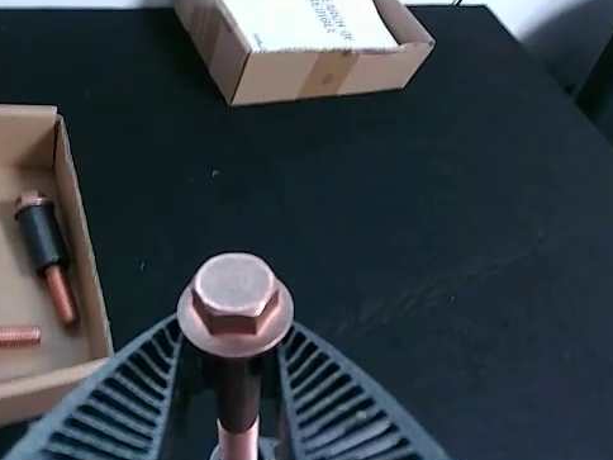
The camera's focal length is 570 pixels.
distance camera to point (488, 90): 590 millimetres
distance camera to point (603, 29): 857 millimetres
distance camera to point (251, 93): 435 millimetres
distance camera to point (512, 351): 390 millimetres
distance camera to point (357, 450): 87 millimetres
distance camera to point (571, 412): 377 millimetres
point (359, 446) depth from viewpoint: 87 millimetres
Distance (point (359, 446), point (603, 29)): 940 millimetres
